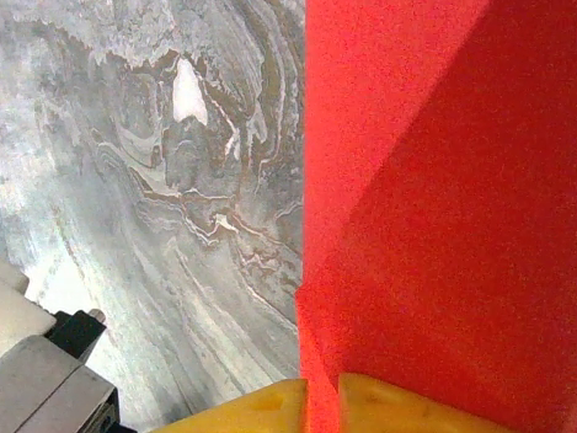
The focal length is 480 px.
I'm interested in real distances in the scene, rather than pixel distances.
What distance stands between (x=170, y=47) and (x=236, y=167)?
1.81 inches

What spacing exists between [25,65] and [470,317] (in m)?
0.335

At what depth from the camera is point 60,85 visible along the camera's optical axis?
0.819ft

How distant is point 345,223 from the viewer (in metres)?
0.086

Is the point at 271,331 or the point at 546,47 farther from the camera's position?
the point at 271,331

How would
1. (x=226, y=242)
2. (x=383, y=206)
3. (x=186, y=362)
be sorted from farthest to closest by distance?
(x=186, y=362)
(x=226, y=242)
(x=383, y=206)

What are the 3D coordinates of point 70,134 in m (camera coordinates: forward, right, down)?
(0.252, -0.110, -0.042)

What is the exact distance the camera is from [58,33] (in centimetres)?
23.7

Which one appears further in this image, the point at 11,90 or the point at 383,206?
the point at 11,90

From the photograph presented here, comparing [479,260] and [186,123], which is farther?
[186,123]

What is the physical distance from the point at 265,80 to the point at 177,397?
13.6 centimetres

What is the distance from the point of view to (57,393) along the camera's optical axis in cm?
10.6

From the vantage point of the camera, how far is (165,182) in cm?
16.0

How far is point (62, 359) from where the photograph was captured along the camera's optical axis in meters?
0.111

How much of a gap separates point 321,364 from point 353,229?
0.107 ft

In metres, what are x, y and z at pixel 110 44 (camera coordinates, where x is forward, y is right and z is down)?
(0.180, -0.065, -0.063)

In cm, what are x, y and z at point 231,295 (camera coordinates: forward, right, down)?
(13.5, -1.6, 2.2)

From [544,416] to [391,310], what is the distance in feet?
0.088

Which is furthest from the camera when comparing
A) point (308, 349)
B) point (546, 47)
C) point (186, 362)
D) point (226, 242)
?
point (186, 362)

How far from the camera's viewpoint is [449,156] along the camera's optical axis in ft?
0.212

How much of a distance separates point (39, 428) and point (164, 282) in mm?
80

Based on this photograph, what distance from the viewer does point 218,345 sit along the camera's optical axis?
5.86 inches

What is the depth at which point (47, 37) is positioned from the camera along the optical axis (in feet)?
0.839
